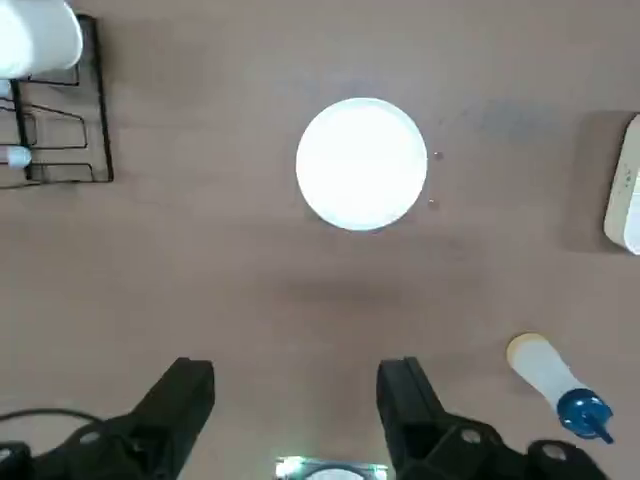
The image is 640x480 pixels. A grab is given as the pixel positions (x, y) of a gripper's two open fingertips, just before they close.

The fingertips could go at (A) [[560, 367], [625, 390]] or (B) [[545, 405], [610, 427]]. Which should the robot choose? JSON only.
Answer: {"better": "B", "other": "misses"}

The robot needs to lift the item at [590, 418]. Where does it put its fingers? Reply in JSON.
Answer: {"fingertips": [[577, 443], [585, 381]]}

